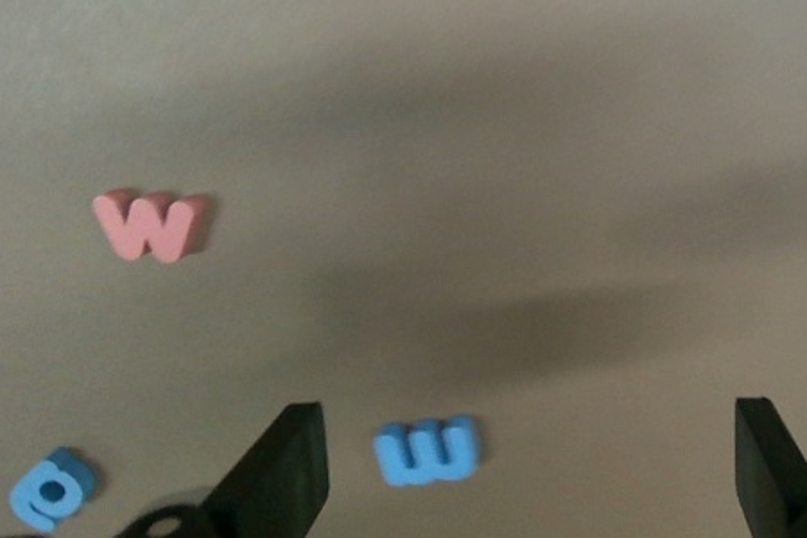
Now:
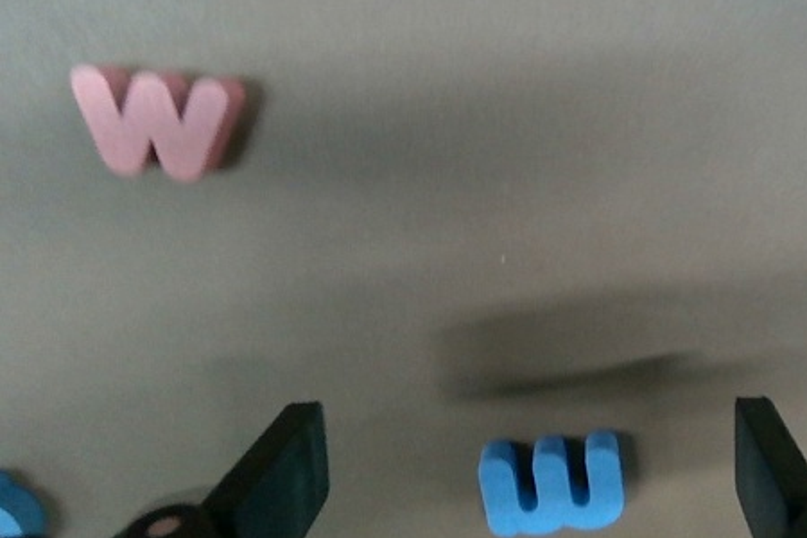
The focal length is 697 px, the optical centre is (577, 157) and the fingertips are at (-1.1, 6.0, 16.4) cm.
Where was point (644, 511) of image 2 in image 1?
[495, 467]
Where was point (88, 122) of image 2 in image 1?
[105, 229]
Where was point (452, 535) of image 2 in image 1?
[364, 485]
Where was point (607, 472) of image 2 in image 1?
[459, 442]
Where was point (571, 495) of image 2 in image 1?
[437, 457]
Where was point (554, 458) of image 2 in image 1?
[422, 434]
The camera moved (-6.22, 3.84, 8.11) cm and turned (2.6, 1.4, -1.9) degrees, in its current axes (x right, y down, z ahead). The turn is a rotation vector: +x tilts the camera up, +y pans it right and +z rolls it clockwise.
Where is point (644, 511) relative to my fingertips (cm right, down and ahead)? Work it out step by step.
In image 1: (495, 467)
Lens distortion: small
Corrected for the turn = (495, 467) rotated by (-2.6, -1.4, 1.9) degrees = (465, 504)
Shift in x = 465 − 644 = -179 px
Pixels from centre = 465 − 577 = -112 px
Depth = (focal length × move right − pixels from centre × move ahead) / shift = (697 × (-6.22) − (-112) × 8.11) / (-179) = (-4335.34 − (-908.32)) / (-179) = -3427.02 / (-179) = 19.1 cm
Right of the camera ≈ 1.9 cm
Down from the camera ≈ 9.8 cm
From the fingertips = (right, down, depth) − fingertips = (1.9, 9.8, 19.1) − (-1.1, 6.0, 16.4) = (3.0, 3.8, 2.7) cm
Between the fingers? no
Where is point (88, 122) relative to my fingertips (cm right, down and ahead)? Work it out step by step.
In image 1: (105, 229)
Lens distortion: small
Corrected for the turn = (105, 229) rotated by (-2.6, -1.4, 1.9) degrees = (74, 246)
Shift in y = 246 − 122 = 124 px
Pixels from centre = 246 − 157 = 89 px
Depth = (focal length × move down − pixels from centre × move ahead) / shift = (697 × 3.84 − 89 × 8.11) / 124 = (2676.48 − 721.79) / 124 = 1954.69 / 124 = 15.8 cm
Right of the camera = (x − centre x) × depth / focal length = (88 − 577) × 15.8 / 697 = -11.1 cm
Down from the camera = (y − centre y) × depth / focal length = (122 − 157) × 15.8 / 697 = -0.8 cm
From the fingertips = (right, down, depth) − fingertips = (-11.1, -0.8, 15.8) − (-1.1, 6.0, 16.4) = (-10.0, -6.8, -0.6) cm
Between the fingers? no
